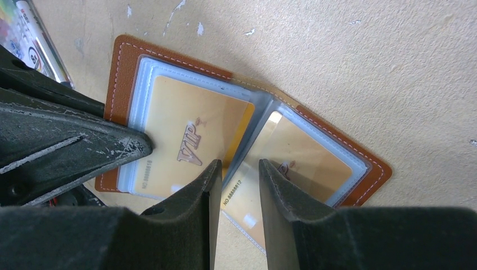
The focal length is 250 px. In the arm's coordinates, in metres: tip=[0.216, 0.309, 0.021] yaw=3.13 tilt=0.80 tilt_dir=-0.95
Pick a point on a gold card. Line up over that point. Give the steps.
Gold card: pixel (197, 121)
Spot straight below the gripper: (247, 159)
Offset right in the picture ≈ -0.019 m
Offset up in the picture ≈ 0.028 m
Picture right, in the arm's axes = (cos(yaw), sin(yaw)) = (cos(3.13), sin(3.13)) = (-1.000, 0.012)
Picture up, in the arm's axes = (-sin(yaw), cos(yaw)) = (-0.012, -1.000)
Move = offset right × picture right + offset up × picture up = -0.019 × (-1.000, 0.012) + 0.028 × (-0.012, -1.000) = (0.019, -0.028) m
Goal = tip + move = (0.216, 0.309) + (0.019, -0.028) = (0.235, 0.281) m
Length of the move = √(0.019² + (-0.028)²) = 0.034 m
Lined up before moving (within 0.02 m)? 0.034 ≥ 0.02, so no
